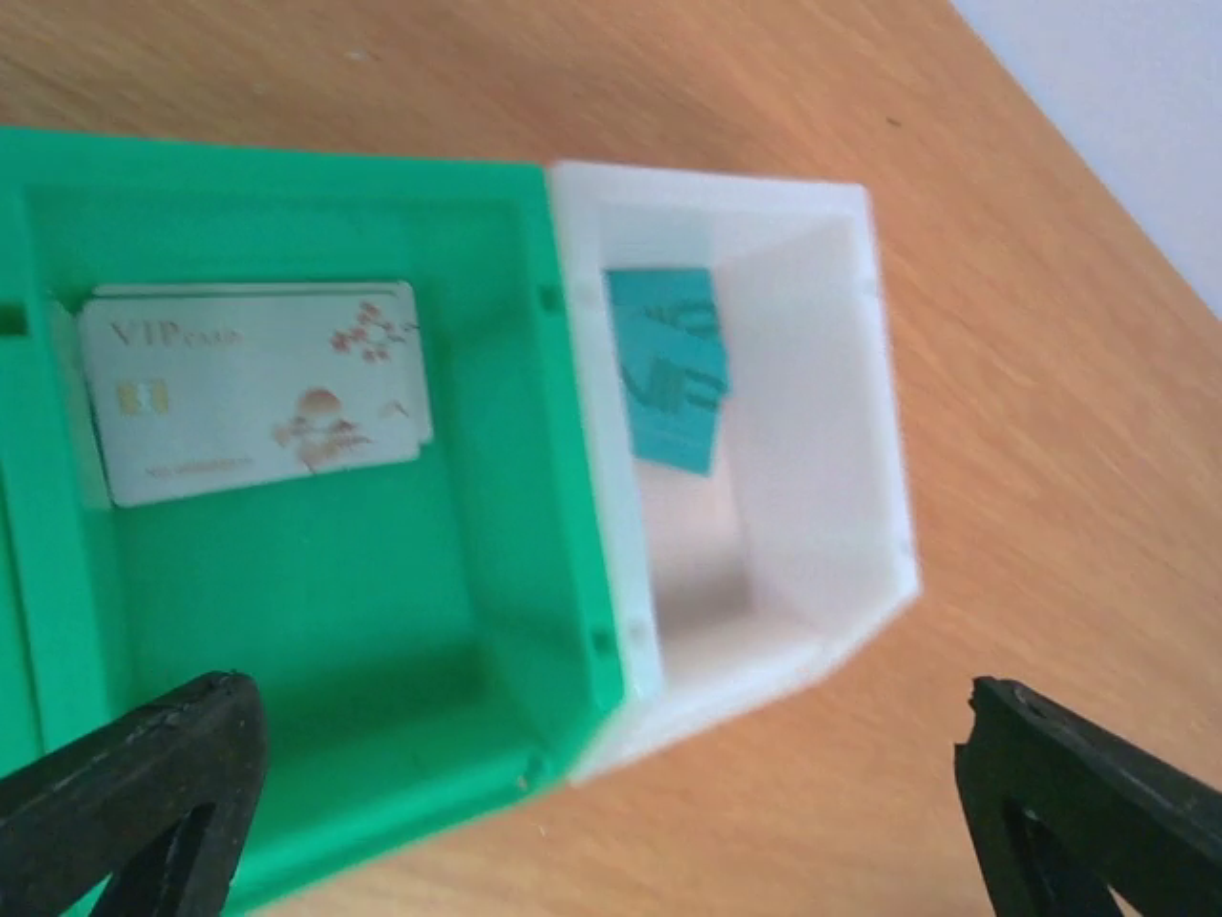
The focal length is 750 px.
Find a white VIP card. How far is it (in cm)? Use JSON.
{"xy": [226, 386], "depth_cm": 21.6}
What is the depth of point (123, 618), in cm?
19.4
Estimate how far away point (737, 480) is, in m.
0.31
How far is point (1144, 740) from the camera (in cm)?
47.7
